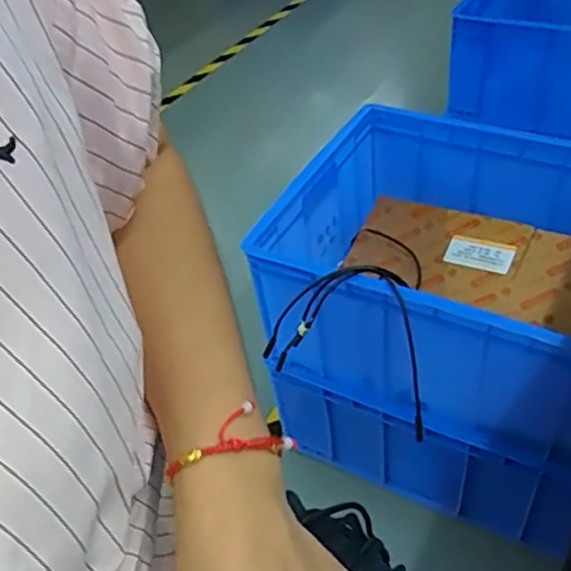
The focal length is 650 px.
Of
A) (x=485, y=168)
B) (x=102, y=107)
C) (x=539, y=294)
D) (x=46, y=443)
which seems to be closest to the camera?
(x=46, y=443)

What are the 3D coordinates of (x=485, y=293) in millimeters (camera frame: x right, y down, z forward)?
(293, 11, 945)

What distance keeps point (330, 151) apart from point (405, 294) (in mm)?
302

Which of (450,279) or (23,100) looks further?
(450,279)

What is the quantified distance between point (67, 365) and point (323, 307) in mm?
628

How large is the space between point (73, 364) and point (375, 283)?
57.0cm

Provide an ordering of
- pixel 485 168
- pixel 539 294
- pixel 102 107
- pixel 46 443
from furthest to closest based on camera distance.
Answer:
pixel 485 168, pixel 539 294, pixel 102 107, pixel 46 443

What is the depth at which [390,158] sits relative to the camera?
3.594 feet

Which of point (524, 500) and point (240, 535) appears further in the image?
point (524, 500)

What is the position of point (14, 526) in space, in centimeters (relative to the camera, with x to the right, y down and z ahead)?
(-8.0, 7.2, 19.7)

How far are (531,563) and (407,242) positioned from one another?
507 mm

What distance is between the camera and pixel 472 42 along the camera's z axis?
129.7 cm

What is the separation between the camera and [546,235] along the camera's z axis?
3.088 feet

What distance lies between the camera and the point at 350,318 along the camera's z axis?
82.5cm

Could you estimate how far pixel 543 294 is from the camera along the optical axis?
0.909 meters

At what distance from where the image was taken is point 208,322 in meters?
0.352

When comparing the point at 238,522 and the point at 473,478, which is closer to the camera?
the point at 238,522

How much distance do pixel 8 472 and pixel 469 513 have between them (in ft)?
3.081

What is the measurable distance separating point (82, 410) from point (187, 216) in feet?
0.623

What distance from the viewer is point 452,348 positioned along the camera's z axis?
0.785 meters

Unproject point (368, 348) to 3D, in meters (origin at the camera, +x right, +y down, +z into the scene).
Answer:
(0.109, 0.082, 0.846)

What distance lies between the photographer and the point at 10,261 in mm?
202

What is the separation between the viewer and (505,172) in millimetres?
996
